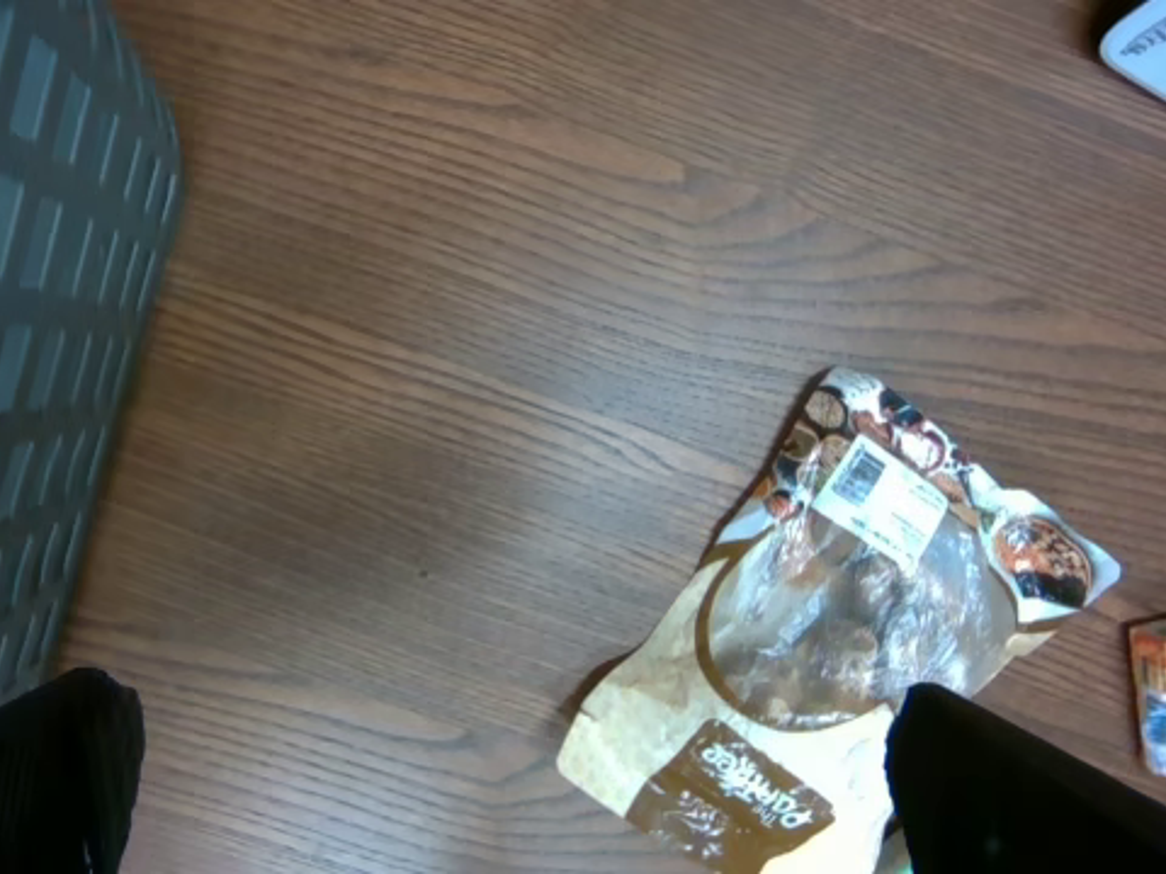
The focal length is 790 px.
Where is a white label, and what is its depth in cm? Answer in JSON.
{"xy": [880, 501], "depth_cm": 34.6}
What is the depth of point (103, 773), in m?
0.092
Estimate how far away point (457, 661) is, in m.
0.373
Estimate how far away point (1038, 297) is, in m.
0.376
